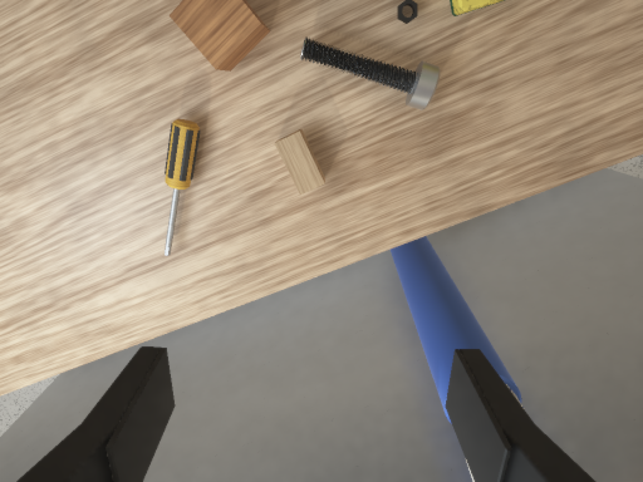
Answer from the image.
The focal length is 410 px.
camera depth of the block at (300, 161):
38.2 centimeters
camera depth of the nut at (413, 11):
35.1 centimeters
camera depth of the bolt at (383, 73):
35.1 centimeters
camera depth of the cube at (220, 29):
32.1 centimeters
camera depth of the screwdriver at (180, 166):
38.7 centimeters
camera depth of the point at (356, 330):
94.7 centimeters
